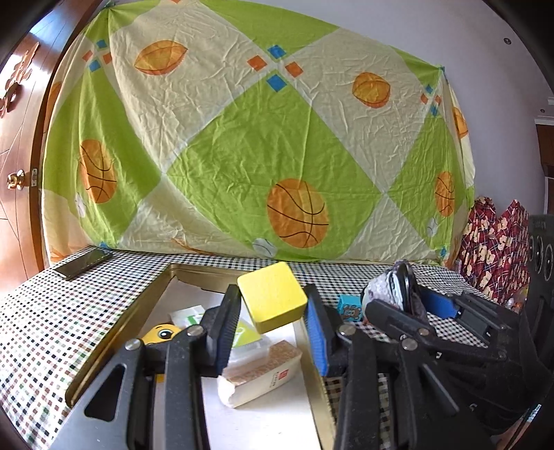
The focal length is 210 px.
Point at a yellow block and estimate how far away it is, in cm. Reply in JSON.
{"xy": [276, 300], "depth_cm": 10.2}
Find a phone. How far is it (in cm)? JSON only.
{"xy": [95, 257], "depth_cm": 36.6}
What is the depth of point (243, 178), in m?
0.44
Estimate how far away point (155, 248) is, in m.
0.46
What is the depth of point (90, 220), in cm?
39.4
